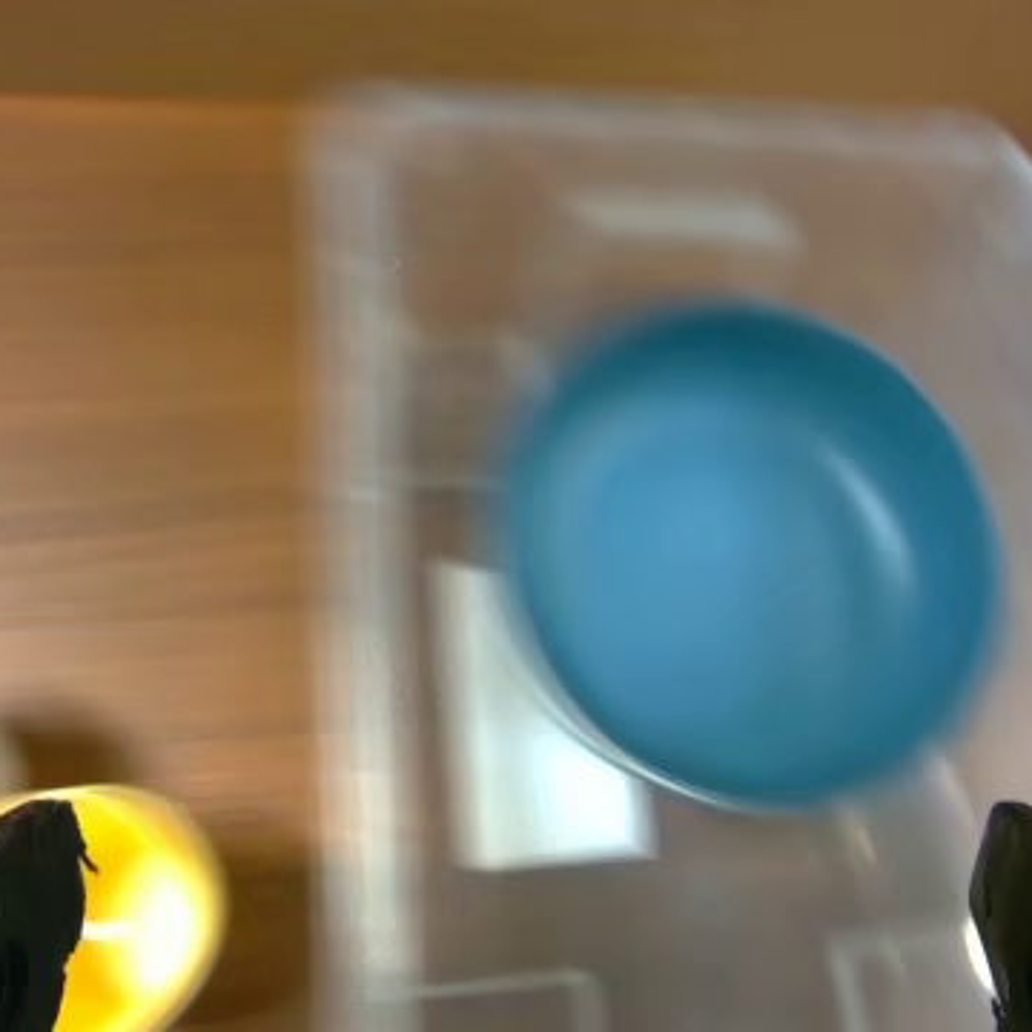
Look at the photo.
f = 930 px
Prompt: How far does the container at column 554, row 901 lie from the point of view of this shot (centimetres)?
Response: approximately 35.6 centimetres

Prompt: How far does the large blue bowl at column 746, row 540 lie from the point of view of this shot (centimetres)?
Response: approximately 39.9 centimetres

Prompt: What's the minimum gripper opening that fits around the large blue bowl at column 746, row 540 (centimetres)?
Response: approximately 19.2 centimetres

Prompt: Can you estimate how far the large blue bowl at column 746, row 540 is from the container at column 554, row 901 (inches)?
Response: approximately 6.5 inches

